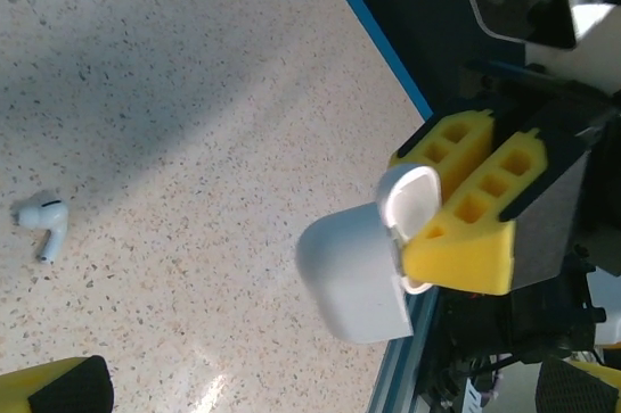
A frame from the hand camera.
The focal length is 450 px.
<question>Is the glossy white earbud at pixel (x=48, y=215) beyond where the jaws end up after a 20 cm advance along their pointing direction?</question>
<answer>Nope.</answer>
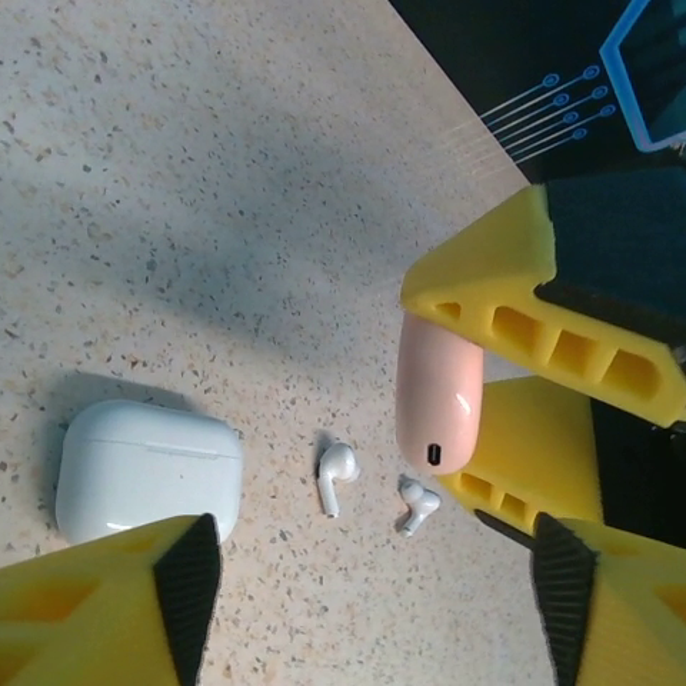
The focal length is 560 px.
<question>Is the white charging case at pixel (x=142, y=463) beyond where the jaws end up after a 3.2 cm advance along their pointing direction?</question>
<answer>Yep.</answer>
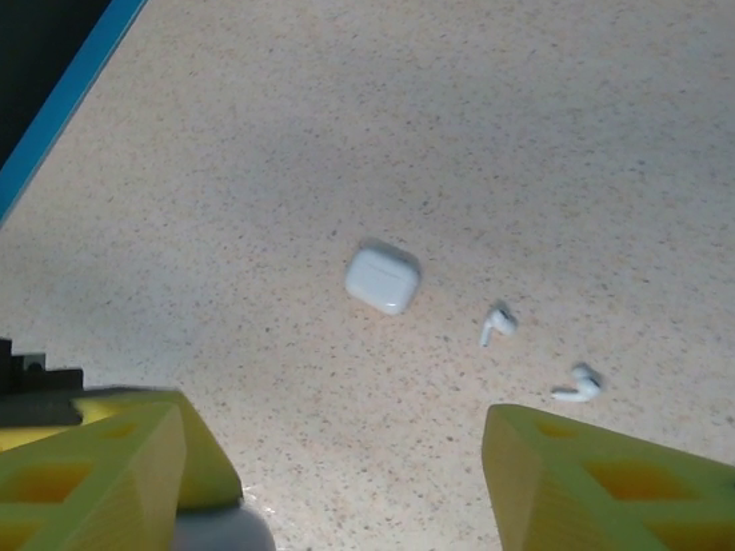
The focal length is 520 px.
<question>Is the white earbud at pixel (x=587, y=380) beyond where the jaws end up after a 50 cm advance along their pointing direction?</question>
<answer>Nope.</answer>
